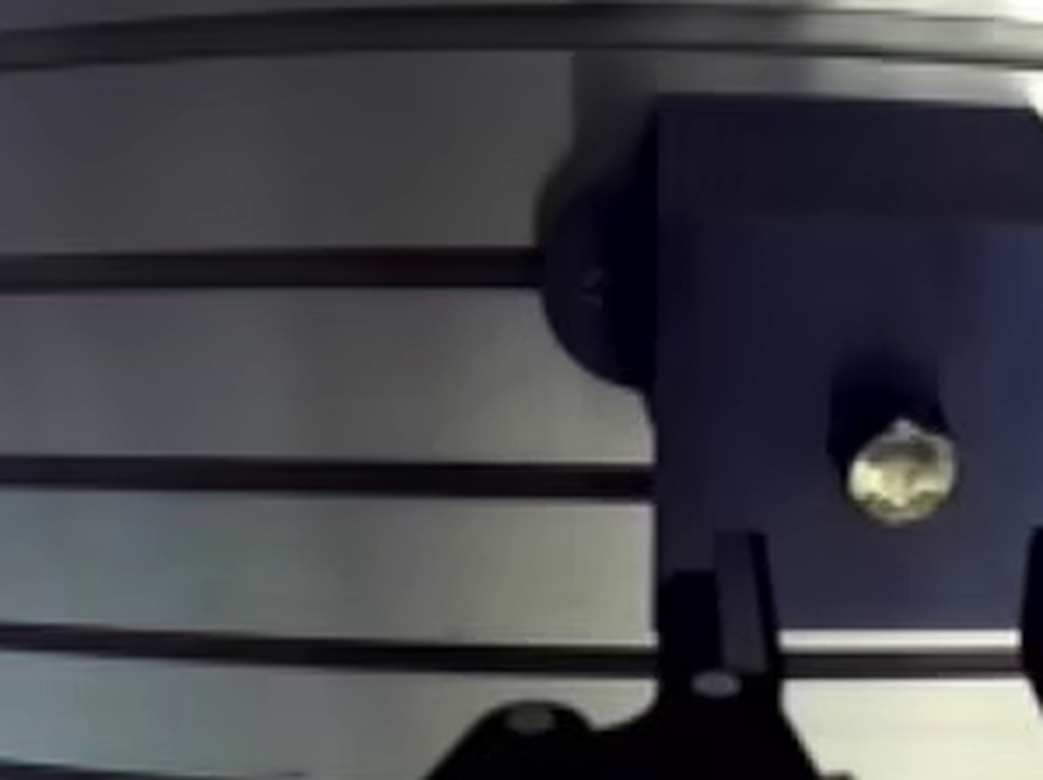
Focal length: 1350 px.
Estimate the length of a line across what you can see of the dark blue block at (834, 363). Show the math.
True span ≈ 9.7 cm
Endpoints: (819, 632), (849, 98)
Apparent span = √((849 − 819)² + (632 − 98)²) = 535 px
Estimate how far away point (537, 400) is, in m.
0.285
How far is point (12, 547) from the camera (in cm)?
30.4
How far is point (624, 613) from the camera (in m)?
0.312
